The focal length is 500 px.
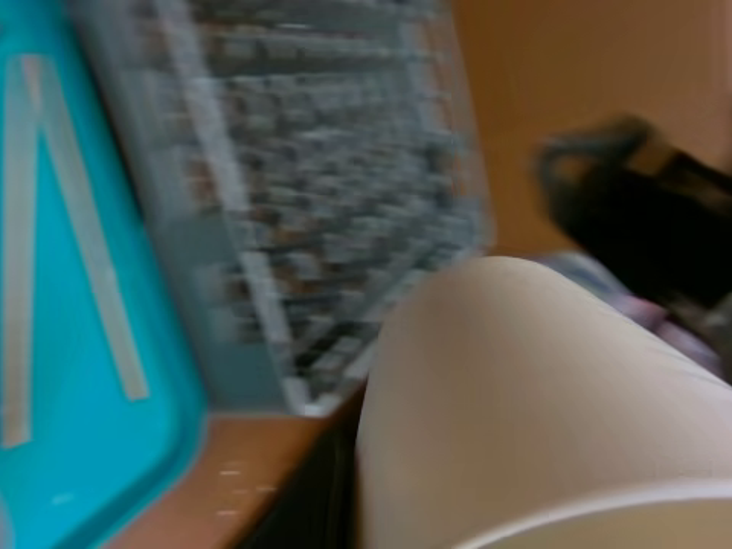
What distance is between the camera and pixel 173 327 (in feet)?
1.214

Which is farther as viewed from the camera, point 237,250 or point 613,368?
point 237,250

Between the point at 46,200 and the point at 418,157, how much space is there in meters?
0.498

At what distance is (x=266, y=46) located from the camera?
0.464 metres

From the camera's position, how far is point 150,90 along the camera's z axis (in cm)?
32.1

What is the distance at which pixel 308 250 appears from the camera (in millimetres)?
514

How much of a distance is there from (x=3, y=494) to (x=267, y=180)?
31.9 centimetres

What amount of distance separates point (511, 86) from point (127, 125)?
0.652 metres

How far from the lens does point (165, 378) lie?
372mm

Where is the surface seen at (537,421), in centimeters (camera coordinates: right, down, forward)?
(2.3, 2.0, 6.7)

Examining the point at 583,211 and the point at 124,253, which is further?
the point at 124,253

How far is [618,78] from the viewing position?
73.7 cm

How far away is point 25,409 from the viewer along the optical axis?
289 mm

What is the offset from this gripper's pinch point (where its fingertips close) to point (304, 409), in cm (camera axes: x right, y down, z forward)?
(-4.2, 6.5, 26.7)

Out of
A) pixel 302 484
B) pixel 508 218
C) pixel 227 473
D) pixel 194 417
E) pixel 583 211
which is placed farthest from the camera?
pixel 508 218

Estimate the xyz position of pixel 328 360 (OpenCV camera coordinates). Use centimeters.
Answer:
(-3.4, 7.7, 44.4)

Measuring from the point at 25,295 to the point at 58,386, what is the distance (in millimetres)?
61

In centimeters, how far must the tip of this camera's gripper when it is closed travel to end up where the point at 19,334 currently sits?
28.5

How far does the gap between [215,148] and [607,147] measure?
0.225 metres

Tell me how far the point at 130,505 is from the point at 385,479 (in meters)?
0.337

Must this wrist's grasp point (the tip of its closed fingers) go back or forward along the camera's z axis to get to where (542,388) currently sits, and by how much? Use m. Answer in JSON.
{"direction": "back", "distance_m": 0.022}

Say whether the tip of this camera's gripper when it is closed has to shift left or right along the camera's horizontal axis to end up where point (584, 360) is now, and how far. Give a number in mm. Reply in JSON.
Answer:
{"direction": "right", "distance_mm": 37}

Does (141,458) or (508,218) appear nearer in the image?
(141,458)

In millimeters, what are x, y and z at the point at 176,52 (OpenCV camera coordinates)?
(-118, -138, 303)

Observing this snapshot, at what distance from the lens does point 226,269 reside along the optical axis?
0.342 meters

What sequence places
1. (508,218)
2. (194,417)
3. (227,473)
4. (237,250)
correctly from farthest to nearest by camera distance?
(508,218) → (227,473) → (194,417) → (237,250)

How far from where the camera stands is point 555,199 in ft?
0.755
